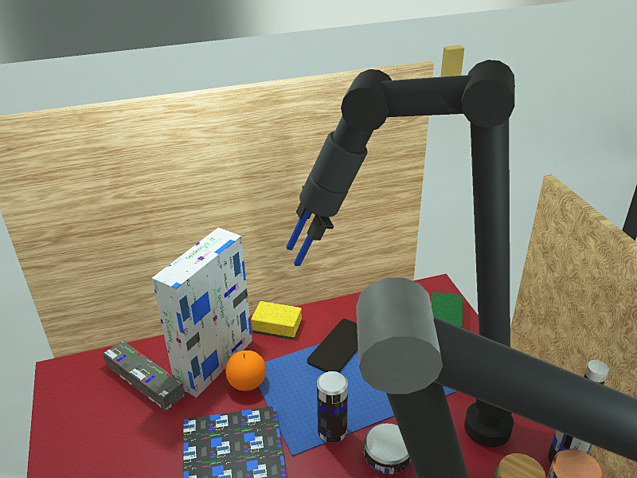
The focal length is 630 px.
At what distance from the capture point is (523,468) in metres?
0.963

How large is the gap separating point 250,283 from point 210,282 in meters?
0.453

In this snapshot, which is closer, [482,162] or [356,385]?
[482,162]

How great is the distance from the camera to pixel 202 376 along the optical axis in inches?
47.63

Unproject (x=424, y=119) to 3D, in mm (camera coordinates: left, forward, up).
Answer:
(-247, 1473, 281)

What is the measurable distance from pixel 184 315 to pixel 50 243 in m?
0.453

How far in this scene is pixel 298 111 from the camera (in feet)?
4.483

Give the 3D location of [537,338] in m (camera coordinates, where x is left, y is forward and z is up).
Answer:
(-0.558, 1.607, -0.255)

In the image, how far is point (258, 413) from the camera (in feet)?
3.794

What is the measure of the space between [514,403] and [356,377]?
2.115ft

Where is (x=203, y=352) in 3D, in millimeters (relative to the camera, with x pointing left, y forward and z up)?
(217, 1187, -214)

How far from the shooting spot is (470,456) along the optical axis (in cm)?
109.7

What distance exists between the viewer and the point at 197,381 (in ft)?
3.930

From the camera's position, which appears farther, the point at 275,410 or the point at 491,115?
the point at 275,410

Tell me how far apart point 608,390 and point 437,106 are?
1.280 ft

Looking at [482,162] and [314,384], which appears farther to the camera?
[314,384]

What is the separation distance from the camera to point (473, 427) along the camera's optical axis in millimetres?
1108

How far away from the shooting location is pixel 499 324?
0.972 meters

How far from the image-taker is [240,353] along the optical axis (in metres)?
1.209

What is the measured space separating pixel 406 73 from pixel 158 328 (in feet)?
2.825

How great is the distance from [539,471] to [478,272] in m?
0.321

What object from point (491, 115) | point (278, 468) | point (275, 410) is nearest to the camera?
point (491, 115)

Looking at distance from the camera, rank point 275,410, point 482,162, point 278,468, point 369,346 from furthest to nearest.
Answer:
point 275,410
point 278,468
point 482,162
point 369,346
